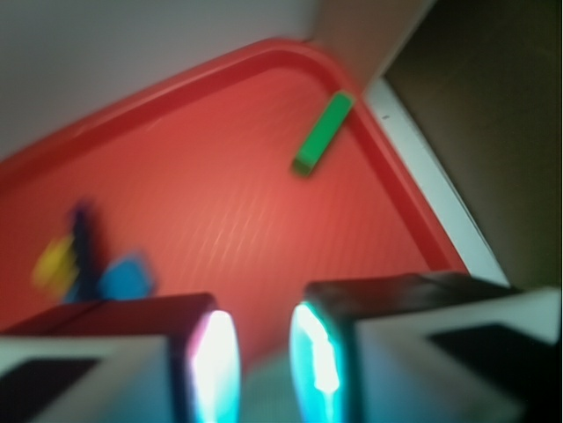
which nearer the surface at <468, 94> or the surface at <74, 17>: surface at <74, 17>
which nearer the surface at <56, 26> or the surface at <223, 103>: surface at <56, 26>
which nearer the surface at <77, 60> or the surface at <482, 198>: surface at <77, 60>
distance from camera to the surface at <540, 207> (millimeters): 178
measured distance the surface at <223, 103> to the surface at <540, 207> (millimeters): 237
